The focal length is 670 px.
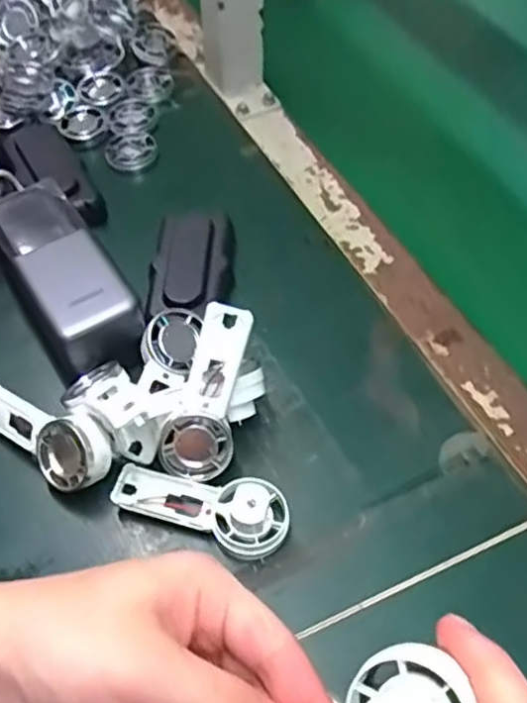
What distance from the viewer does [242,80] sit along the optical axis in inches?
23.29

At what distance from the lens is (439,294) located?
465 mm

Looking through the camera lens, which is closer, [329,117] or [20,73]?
[20,73]

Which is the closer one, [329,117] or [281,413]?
[281,413]

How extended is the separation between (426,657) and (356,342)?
0.247 meters

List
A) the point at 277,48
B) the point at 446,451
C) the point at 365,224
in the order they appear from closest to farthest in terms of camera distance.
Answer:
1. the point at 446,451
2. the point at 365,224
3. the point at 277,48

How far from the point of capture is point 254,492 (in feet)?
1.076

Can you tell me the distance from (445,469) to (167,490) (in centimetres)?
15.3

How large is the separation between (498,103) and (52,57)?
0.513 m

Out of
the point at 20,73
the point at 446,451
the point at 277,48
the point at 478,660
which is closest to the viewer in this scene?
the point at 478,660

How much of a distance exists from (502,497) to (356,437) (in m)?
0.084

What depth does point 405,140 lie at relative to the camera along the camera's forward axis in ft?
2.859

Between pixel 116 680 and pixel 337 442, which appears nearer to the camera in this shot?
pixel 116 680

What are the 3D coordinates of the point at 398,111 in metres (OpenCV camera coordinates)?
(0.157, -0.277, 0.849)

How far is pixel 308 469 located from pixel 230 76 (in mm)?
365

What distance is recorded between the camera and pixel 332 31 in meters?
0.772

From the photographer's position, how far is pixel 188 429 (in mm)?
354

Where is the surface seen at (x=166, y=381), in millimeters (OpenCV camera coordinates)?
(-56, 18, 383)

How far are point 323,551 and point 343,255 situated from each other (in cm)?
21.6

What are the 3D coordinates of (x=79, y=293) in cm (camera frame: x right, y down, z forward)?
(-10.6, -3.2, 38.8)

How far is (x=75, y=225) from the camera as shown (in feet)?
1.381

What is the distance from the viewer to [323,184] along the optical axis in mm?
523

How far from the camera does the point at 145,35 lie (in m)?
0.625
